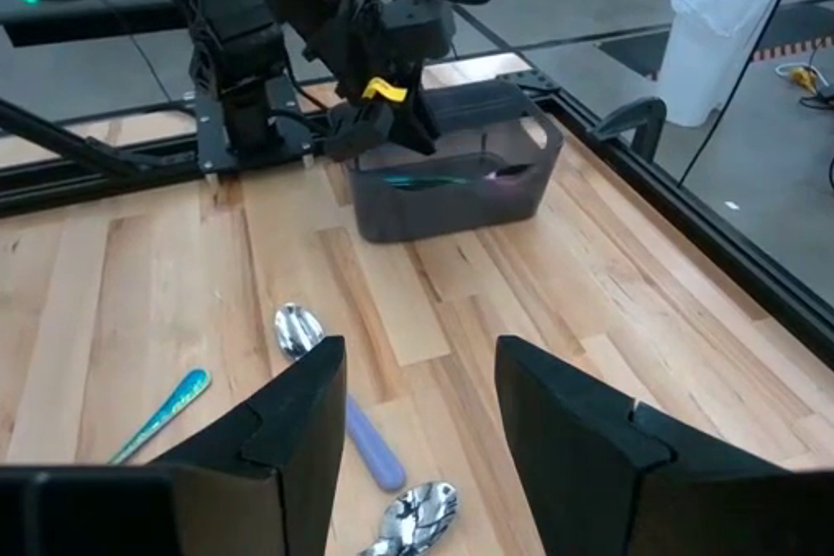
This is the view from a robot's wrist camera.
- If a tape measure were stretched from the teal handle at x=194, y=382 to the lavender handle at x=380, y=460, which way would it unroll in the image, left or right?
- right
- Would pulling the teal handle at x=194, y=382 toward the silver spoon at x=421, y=514 mean dragging it to the right in the image?
- yes
